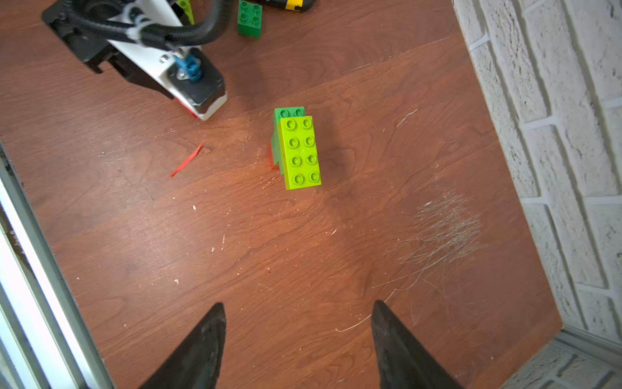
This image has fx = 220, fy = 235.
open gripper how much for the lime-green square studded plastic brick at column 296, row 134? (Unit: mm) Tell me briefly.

Around 34 millimetres across.

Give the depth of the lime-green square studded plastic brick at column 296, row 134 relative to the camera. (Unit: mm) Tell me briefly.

About 207 millimetres.

